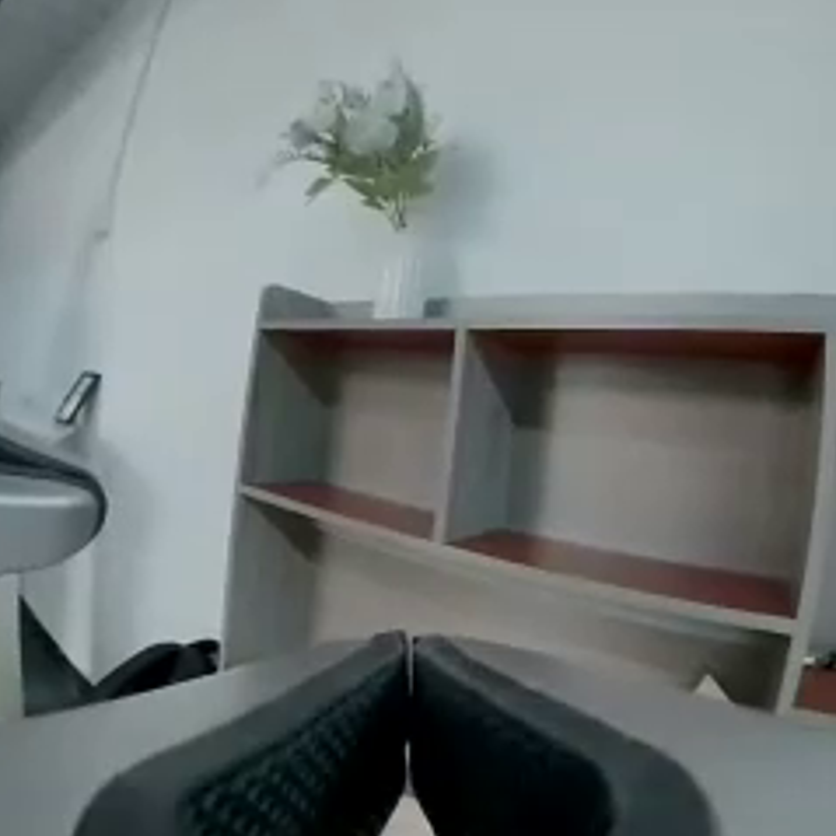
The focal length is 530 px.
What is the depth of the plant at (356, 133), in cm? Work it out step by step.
Physical span ≈ 18.2 cm
Opposite edges: (315, 100), (429, 193)
Apparent span = √((429 − 315)² + (193 − 100)²) = 147 px
Depth = focal length × physical span / apparent span = 530 × 18.2 / 147 = 65.6 cm
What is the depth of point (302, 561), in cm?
75.4
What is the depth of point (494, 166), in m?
0.689
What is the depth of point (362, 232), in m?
0.811
